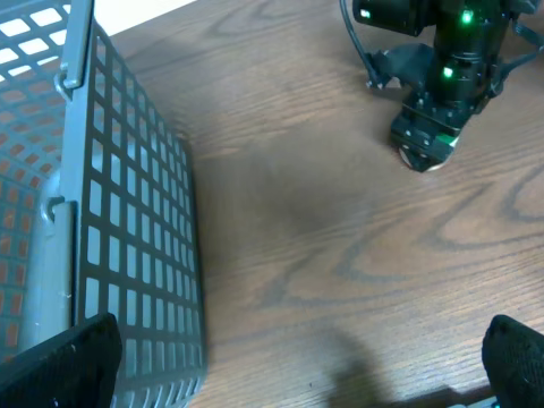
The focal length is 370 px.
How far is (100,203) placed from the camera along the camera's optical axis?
0.272 m

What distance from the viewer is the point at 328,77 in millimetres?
550

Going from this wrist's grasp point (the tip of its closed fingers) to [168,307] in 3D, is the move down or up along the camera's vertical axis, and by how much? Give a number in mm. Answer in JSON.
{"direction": "down", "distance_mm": 62}

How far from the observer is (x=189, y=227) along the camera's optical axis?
1.508 feet

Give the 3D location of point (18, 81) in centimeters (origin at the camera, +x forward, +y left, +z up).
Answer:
(42.7, 27.8, 13.6)

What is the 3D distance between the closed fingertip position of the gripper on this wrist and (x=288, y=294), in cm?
36.1

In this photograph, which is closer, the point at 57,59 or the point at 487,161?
the point at 57,59

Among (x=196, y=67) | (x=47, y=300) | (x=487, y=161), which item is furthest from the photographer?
(x=196, y=67)

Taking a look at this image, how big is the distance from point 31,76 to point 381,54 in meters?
0.387

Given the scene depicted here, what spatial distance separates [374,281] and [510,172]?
0.711 feet

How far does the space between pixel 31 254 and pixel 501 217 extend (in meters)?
0.608

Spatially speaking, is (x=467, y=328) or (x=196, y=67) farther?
(x=196, y=67)

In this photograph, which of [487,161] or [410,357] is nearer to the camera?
[410,357]

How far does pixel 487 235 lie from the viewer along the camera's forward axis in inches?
16.14

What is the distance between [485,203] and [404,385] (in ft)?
0.761

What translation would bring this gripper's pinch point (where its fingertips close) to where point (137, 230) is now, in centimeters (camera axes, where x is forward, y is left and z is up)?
(22.4, 11.9, 1.2)

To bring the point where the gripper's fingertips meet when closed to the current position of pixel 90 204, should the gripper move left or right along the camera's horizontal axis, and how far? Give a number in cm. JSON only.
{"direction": "left", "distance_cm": 12.9}

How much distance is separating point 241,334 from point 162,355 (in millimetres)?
141

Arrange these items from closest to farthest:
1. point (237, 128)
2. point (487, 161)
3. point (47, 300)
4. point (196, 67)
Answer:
point (47, 300)
point (487, 161)
point (237, 128)
point (196, 67)

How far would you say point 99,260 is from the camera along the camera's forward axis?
25.3cm

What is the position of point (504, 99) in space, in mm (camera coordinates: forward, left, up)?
(465, -312, 141)

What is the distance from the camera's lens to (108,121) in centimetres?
31.2

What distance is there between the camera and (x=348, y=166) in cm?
48.8

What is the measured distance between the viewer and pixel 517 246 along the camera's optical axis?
1.303 ft

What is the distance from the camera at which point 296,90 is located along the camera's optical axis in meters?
0.557

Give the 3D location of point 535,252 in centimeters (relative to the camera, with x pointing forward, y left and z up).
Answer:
(39.0, -29.8, -5.5)

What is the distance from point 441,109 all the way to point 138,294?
322 millimetres
